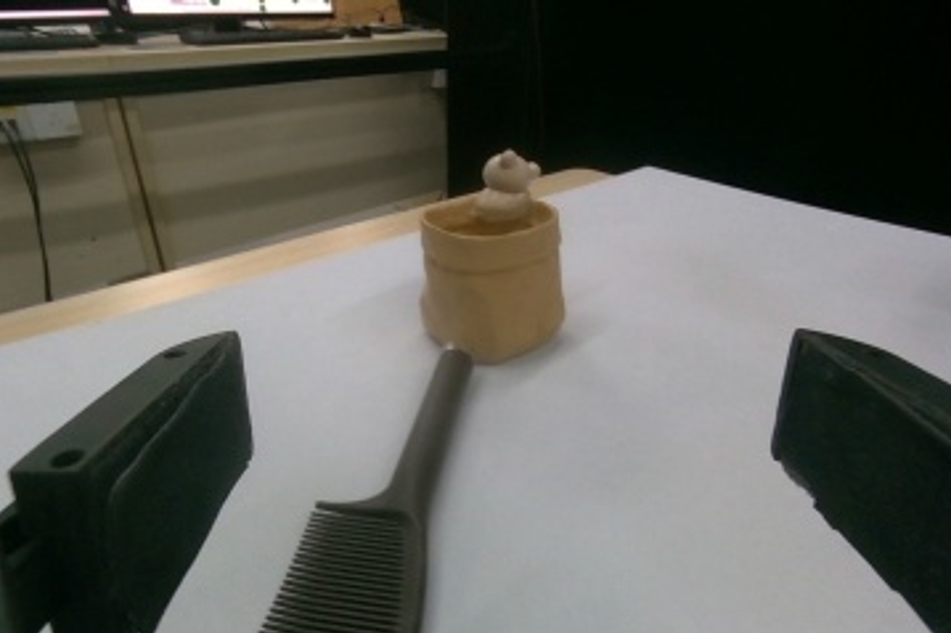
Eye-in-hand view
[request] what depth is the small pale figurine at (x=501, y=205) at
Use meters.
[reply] 0.328
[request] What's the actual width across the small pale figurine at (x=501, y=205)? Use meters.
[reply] 0.026
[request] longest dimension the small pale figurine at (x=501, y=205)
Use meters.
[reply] 0.040
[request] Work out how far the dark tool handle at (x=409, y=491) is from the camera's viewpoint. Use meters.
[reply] 0.225
